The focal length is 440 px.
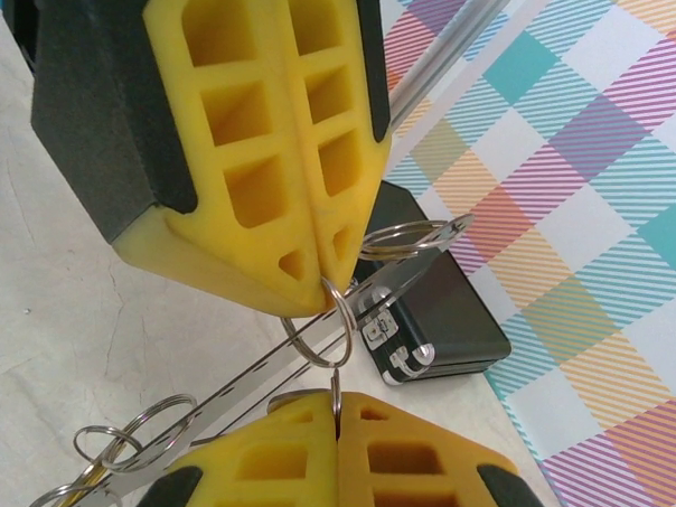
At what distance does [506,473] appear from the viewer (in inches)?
2.40

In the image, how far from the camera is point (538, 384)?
1.936 ft

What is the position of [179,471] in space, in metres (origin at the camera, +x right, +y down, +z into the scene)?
(-0.023, 0.032, 0.063)

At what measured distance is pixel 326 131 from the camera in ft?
0.27

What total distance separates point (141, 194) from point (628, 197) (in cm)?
63.5

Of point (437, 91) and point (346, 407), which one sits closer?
point (346, 407)

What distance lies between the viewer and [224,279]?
0.07 metres

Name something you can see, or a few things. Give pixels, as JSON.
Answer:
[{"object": "keyring", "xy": [347, 327]}]

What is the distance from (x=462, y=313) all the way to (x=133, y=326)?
1.190 feet

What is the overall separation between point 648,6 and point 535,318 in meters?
0.43

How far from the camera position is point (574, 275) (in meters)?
0.58

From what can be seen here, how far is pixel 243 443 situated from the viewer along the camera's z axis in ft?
0.23

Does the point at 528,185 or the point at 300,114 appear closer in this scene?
the point at 300,114

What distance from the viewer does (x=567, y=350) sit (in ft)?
1.88

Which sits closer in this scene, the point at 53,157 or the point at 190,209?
the point at 190,209

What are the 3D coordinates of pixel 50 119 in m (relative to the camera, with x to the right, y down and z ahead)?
(-0.048, -0.023, 0.073)

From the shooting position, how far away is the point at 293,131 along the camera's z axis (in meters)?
0.07

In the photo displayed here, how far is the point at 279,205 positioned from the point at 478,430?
1.665ft
